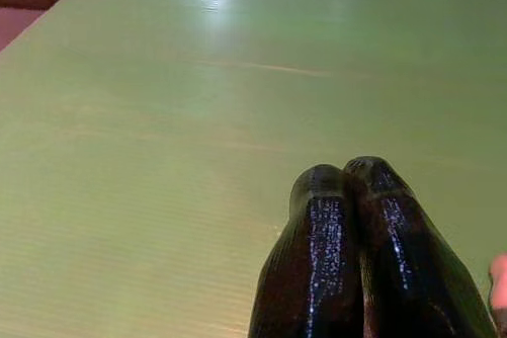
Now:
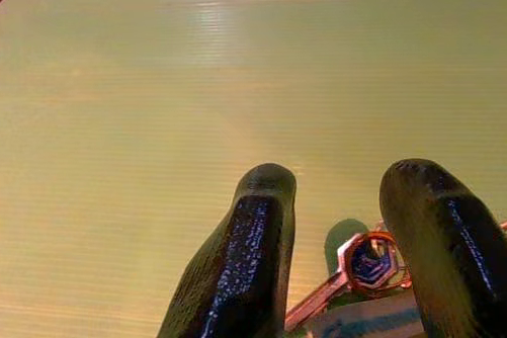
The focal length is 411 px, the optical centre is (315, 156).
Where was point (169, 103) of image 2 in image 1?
[167, 151]
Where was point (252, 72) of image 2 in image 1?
[245, 133]
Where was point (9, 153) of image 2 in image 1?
[12, 176]
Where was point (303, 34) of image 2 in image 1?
[295, 105]
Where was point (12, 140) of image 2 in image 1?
[16, 164]
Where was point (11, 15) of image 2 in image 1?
[32, 43]
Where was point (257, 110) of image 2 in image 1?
[245, 170]
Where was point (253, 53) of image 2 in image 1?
[249, 115]
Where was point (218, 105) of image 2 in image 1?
[211, 160]
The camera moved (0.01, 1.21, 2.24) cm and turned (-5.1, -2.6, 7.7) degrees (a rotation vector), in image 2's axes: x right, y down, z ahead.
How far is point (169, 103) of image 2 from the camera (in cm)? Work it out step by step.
In image 1: (167, 151)
Lens distortion: small
Without the rotation = (167, 151) rotated by (5.1, 2.6, -7.7) degrees = (186, 133)
Disparity in y = 133 − 103 = 30 px
Pixels from centre = 133 − 156 = -23 px
Depth = (focal length × move down − pixels from centre × move ahead) ÷ disparity = (411 × 1.21 − (-23) × 2.24) ÷ 30 = (497.31 − (-51.52)) ÷ 30 = 548.83 ÷ 30 = 18.3 cm
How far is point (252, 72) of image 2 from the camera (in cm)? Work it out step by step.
In image 1: (245, 133)
Lens distortion: small
Without the rotation = (245, 133) rotated by (5.1, 2.6, -7.7) degrees = (259, 105)
Disparity in y = 105 − 72 = 33 px
Pixels from centre = 105 − 156 = -51 px
Depth = (focal length × move down − pixels from centre × move ahead) ÷ disparity = (411 × 1.21 − (-51) × 2.24) ÷ 33 = (497.31 − (-114.24)) ÷ 33 = 611.55 ÷ 33 = 18.5 cm
